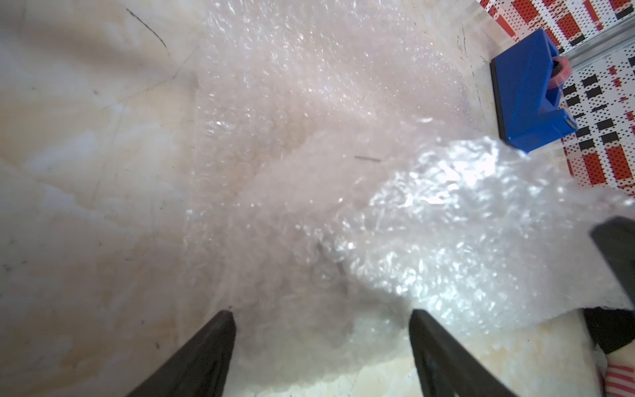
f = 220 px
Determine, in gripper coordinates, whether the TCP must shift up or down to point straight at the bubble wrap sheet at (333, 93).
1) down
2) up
2) up
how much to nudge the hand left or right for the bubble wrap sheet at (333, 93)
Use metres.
Right: 0.011 m.
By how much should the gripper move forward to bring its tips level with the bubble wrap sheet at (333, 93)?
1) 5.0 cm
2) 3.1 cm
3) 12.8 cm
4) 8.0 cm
3) 12.8 cm
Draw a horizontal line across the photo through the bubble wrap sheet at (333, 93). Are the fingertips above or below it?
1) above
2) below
2) below
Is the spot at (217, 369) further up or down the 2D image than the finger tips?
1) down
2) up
1) down
